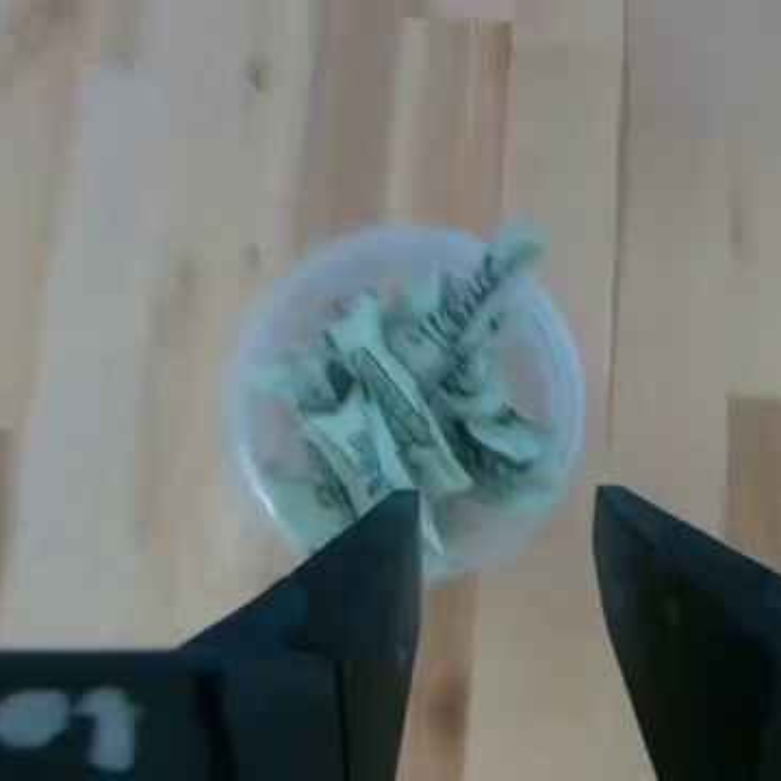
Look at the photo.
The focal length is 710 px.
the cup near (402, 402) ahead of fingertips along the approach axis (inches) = 3
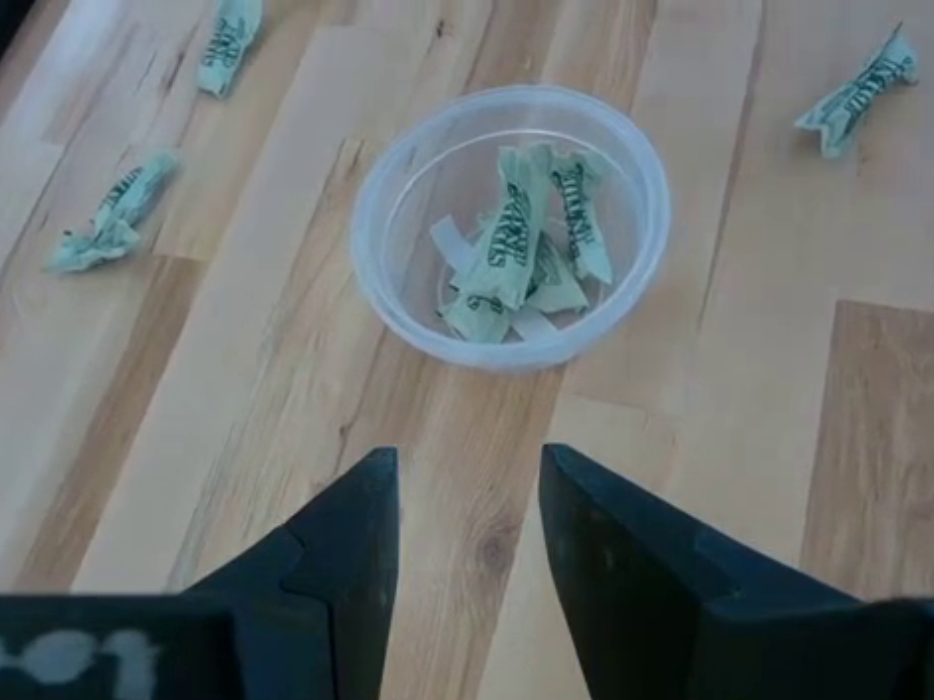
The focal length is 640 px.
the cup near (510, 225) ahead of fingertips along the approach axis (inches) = 6
